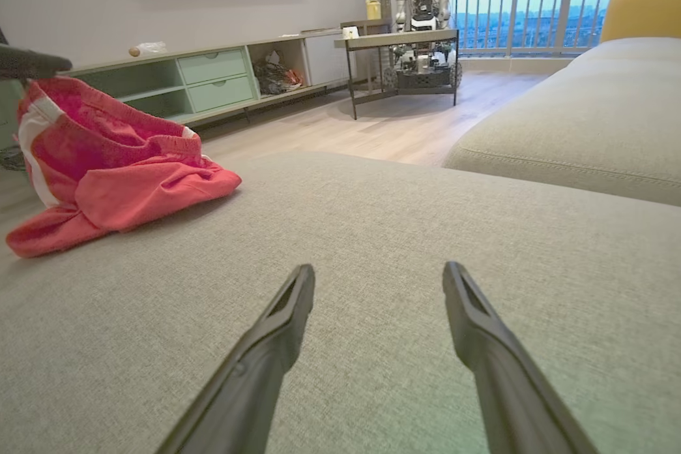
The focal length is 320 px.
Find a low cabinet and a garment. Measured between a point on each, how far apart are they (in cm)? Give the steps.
Low cabinet: pixel (216, 82), depth ~ 193.8 cm
Garment: pixel (113, 174), depth ~ 29.5 cm
Difference across the image ~ 117.3 cm
Depth difference = 193.8 - 29.5 = 164.3 cm
Straight-line distance = sqrt(difference across the image**2 + depth difference**2) = sqrt(117.3**2 + 164.3**2) = 201.9 cm
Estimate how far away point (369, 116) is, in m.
2.198
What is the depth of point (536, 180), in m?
0.478
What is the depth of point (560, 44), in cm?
318.1
